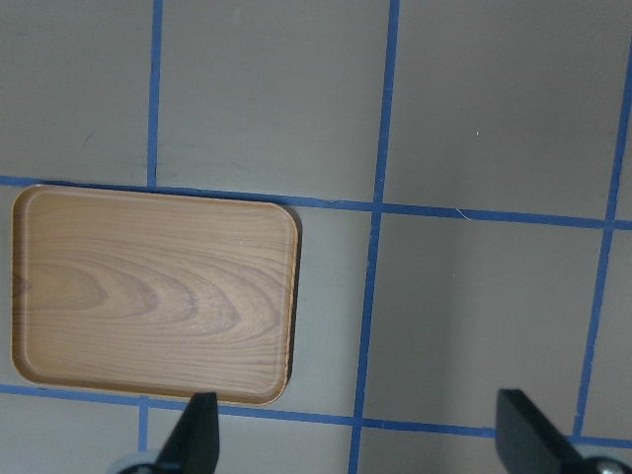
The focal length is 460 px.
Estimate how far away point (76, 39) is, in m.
0.479
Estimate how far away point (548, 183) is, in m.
0.477
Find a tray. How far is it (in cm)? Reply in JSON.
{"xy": [148, 293], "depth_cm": 50.4}
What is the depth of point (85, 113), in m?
0.487
